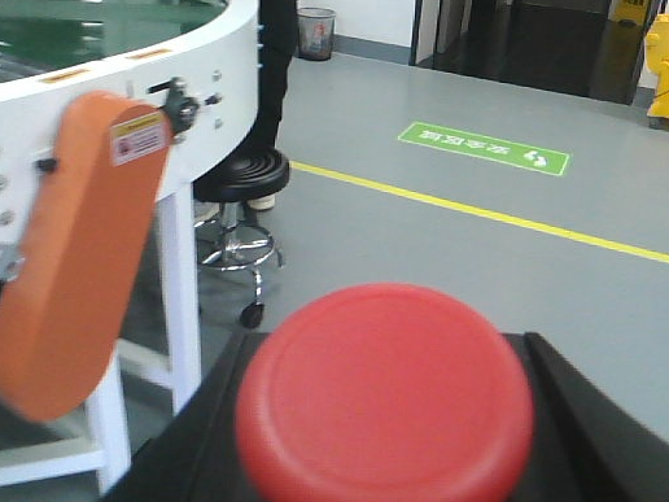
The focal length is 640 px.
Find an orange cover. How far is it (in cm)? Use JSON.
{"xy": [57, 319], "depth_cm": 82.9}
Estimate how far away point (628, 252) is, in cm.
219.9
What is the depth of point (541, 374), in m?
0.100
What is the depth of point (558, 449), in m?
0.089
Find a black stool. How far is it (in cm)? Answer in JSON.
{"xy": [241, 178], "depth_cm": 158.0}
